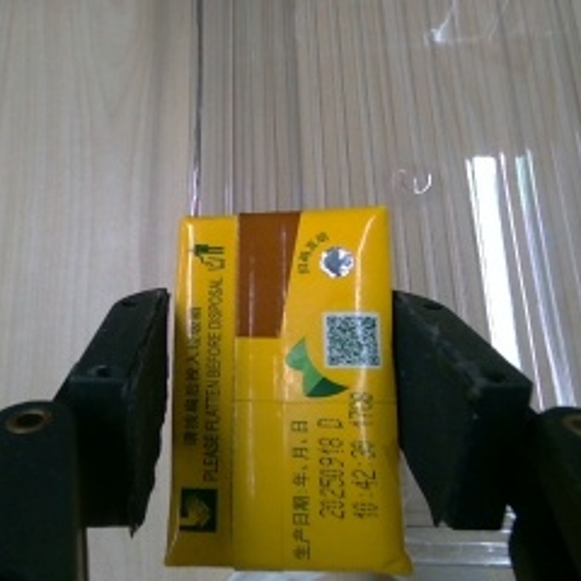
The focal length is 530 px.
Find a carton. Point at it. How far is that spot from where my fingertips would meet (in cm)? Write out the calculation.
Where the fingertips would meet: pixel (263, 321), depth ≈ 11.2 cm
Carton: pixel (284, 364), depth ≈ 7.4 cm
Forward = object depth − fingertip depth = 7.4 − 11.2 = -3.8 cm
Right of the fingertips ≈ 0.0 cm
Down from the fingertips ≈ 0.4 cm
Distance = √(forward² + right² + down²) = √((-3.8)² + 0.0² + 0.4²) = 3.8 cm
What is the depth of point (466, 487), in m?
0.07
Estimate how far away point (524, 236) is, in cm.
20.8
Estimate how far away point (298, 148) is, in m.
0.23
